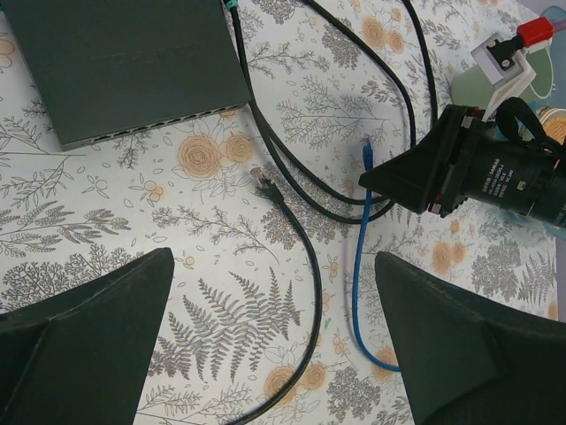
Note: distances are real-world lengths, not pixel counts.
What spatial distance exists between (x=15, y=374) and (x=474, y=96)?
1.866 feet

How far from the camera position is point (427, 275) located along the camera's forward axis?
0.111 m

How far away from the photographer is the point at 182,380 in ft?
0.972

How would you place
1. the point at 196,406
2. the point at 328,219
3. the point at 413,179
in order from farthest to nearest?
the point at 328,219 → the point at 413,179 → the point at 196,406

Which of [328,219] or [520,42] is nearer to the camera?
[520,42]

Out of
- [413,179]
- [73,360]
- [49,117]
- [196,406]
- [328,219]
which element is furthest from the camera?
[328,219]

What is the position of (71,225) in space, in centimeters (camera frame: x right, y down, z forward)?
(-15.4, 0.7, 25.9)

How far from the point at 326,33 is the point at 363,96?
8.4 cm

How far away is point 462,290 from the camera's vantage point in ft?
0.322

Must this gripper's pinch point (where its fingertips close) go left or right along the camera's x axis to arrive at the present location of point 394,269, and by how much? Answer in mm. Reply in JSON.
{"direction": "right", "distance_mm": 45}

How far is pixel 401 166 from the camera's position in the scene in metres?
0.338

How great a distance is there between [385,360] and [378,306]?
68mm

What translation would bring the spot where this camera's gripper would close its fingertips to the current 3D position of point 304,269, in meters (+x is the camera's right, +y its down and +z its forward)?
(0.031, 0.039, 0.217)

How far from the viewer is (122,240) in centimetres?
27.6

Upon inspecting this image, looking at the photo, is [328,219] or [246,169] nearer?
[246,169]

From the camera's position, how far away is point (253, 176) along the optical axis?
1.112 feet

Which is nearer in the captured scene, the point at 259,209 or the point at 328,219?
the point at 259,209

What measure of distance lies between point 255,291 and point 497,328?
27.8cm

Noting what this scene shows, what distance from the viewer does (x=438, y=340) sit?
0.304 ft

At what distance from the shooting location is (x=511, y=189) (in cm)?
28.1

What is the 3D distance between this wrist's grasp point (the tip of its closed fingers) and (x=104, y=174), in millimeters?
188

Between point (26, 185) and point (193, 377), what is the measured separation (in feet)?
0.664

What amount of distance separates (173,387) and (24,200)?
0.188 metres

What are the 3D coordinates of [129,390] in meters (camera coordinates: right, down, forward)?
(-0.046, 0.055, 0.108)

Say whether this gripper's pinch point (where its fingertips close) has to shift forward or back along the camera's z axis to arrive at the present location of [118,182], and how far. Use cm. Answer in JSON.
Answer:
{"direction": "forward", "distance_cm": 12.8}

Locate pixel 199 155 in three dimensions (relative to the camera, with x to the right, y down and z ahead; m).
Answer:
(-0.069, -0.054, 0.312)

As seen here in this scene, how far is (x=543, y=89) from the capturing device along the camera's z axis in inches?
17.65
